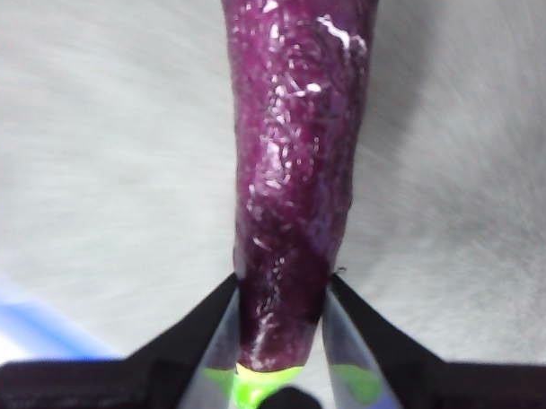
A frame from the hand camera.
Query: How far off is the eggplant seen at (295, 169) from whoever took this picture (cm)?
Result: 9.6 cm
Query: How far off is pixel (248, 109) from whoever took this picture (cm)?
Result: 9.6 cm
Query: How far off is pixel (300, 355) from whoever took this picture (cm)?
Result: 12.1 cm
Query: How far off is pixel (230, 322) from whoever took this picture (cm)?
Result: 10.4 cm
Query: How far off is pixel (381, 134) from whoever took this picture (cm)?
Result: 15.0 cm
